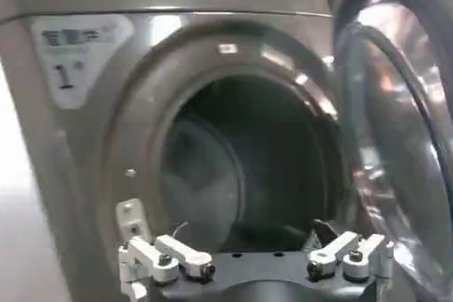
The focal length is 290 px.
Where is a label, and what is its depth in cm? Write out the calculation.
Pixel: (78, 40)
Edges: (82, 15), (84, 102)
Size in the image = sqrt((84 - 82)^2 + (102 - 15)^2) = 87 px
True size ≈ 11.9 cm
Depth = focal length * true size / size in the image = 290 * 11.9 / 87 = 39.7 cm
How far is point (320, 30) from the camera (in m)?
0.551
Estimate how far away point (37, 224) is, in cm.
91.5
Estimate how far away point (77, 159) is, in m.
0.393
